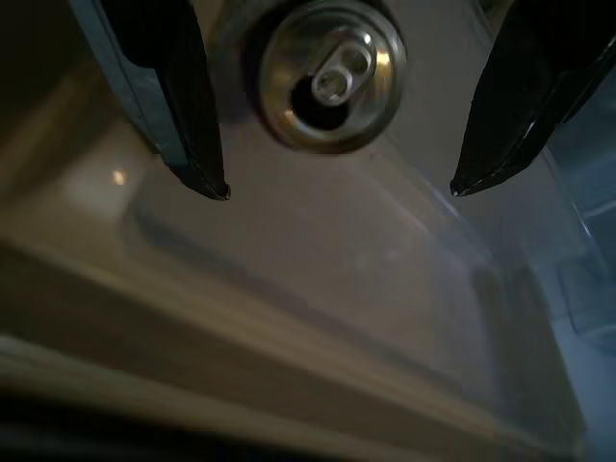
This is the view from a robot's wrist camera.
What's the z-distance of point (153, 131) from the camera? A rough figure will do.
7 cm
What's the camera depth reading for point (511, 133)? A rough figure will do.
8 cm
What's the z-distance of point (198, 169) from the camera? A rough figure will do.
9 cm
Depth of point (169, 137) from the viewer? A rough figure will do.
8 cm
For point (196, 147) and point (116, 71), whose distance to the camera is larger?
point (196, 147)
Estimate the true distance between point (511, 133) and point (153, 131). A rough figure will do.
8 cm
From the camera, how far is point (216, 136)? A rough figure will do.
10 cm
